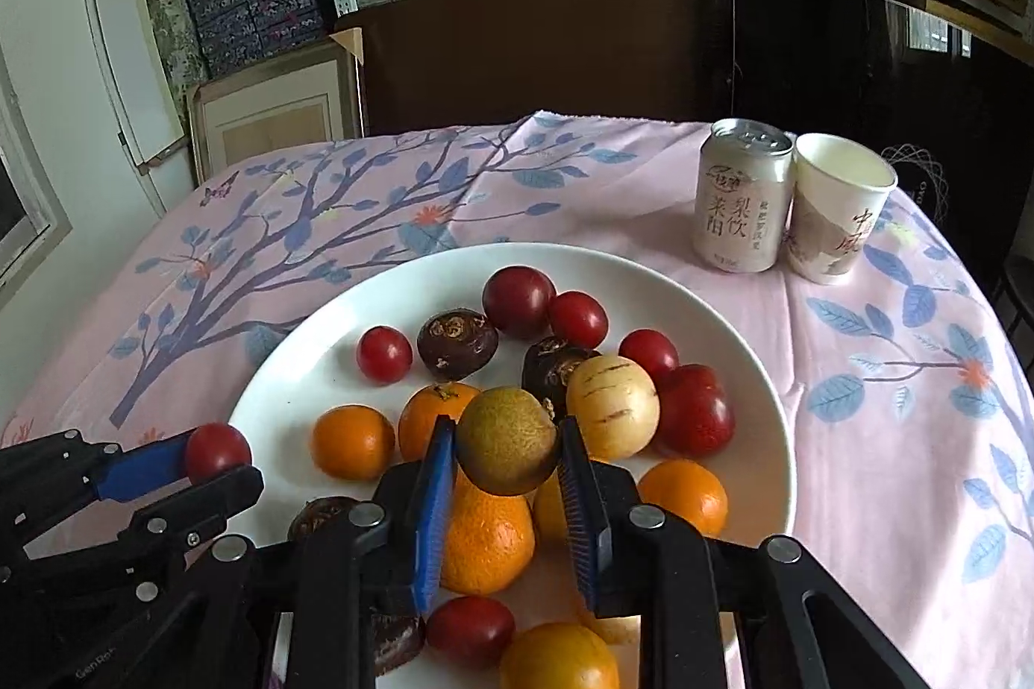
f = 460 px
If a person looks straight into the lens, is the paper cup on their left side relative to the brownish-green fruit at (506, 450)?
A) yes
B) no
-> A
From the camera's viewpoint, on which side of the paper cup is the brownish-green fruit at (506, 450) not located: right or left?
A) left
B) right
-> B
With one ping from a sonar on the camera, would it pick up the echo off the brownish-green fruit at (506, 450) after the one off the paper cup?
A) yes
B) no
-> B
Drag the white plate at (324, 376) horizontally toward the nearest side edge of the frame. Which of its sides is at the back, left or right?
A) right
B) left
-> A
